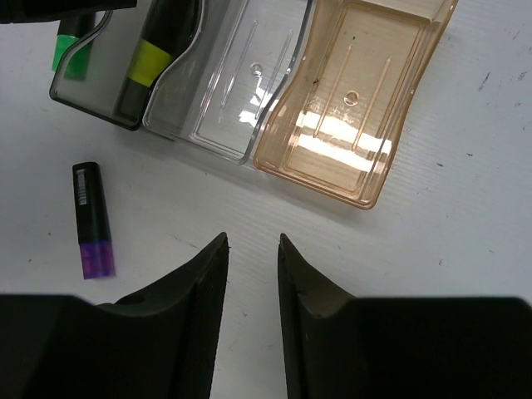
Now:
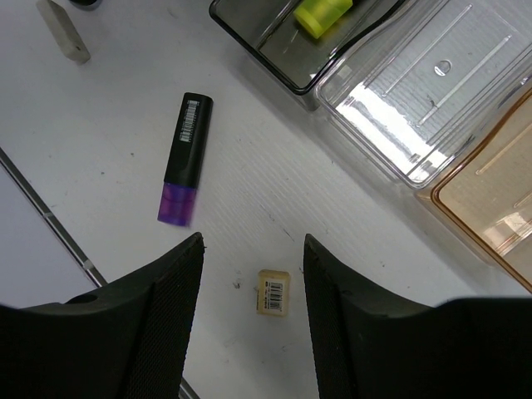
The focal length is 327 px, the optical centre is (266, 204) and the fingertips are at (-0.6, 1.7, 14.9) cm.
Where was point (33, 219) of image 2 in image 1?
out of view
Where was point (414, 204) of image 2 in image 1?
[279, 179]
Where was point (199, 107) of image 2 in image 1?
[86, 172]
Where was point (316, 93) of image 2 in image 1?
[143, 124]
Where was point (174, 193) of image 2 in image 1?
[90, 250]
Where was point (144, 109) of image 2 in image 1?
[46, 192]
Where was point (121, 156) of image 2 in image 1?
[41, 239]
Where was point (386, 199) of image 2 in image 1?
[258, 186]
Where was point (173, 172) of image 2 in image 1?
[84, 233]
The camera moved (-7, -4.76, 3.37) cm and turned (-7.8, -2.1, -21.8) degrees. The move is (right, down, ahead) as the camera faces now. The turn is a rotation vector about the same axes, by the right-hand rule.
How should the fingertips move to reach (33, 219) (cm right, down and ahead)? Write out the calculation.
In image 1: out of view, so can't triangulate
Estimated depth ≈ 30.9 cm
Right of the camera ≈ -22.3 cm
Down from the camera ≈ 1.5 cm
From the fingertips = (right, down, depth) − fingertips = (-22.3, 1.5, 30.9) − (-0.6, 1.7, 14.9) = (-21.7, -0.2, 16.0) cm
Would closing now pinch that exact spot? no
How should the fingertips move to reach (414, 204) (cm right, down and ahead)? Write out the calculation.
In image 1: (279, 179)
Lens distortion: small
With the camera's turn undone = (279, 179) rotated by (7.8, 2.1, 21.8) degrees = (308, 144)
Shift in x = 308 − 414 = -106 px
Pixels from centre = 308 − 266 = 42 px
Depth = (focal length × move right − pixels from centre × move ahead) ÷ shift = (327 × (-7) − 42 × 3.37) ÷ (-106) = (-2289 − 141.54) ÷ (-106) = -2430.54 ÷ (-106) = 22.9 cm
Right of the camera = (x − centre x) × depth ÷ focal length = (414 − 266) × 22.9 ÷ 327 = 10.4 cm
Down from the camera = (y − centre y) × depth ÷ focal length = (204 − 204) × 22.9 ÷ 327 = 0.0 cm
From the fingertips = (right, down, depth) − fingertips = (10.4, 0.0, 22.9) − (-0.6, 1.7, 14.9) = (11.0, -1.7, 8.0) cm
Would closing now pinch that exact spot? no
